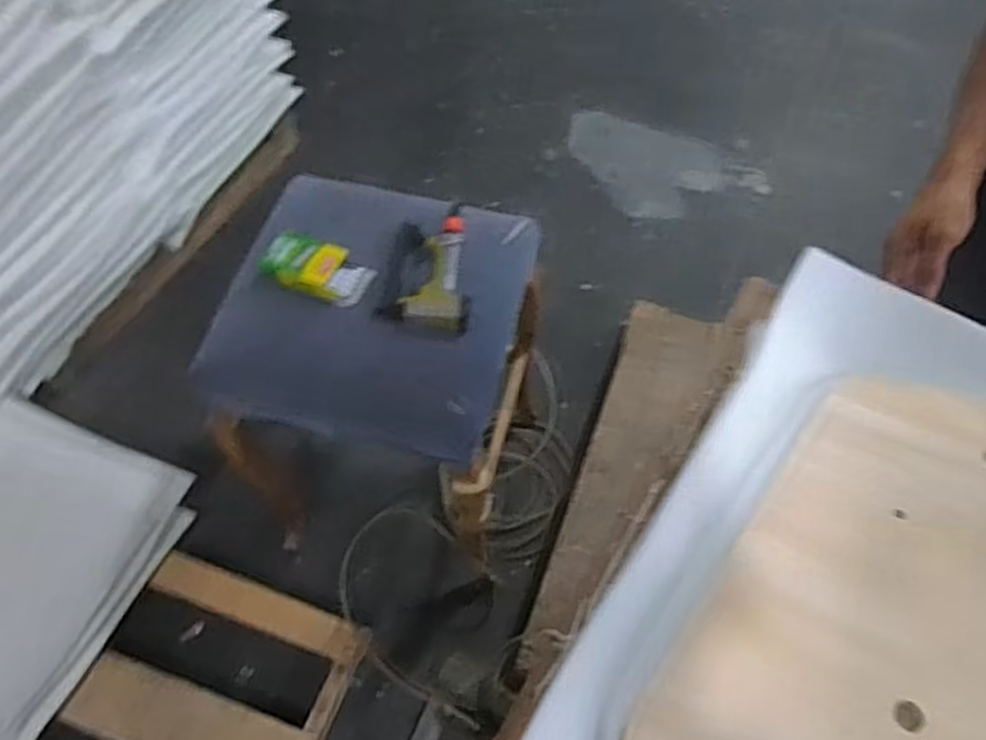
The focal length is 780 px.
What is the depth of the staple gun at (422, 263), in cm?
122.9
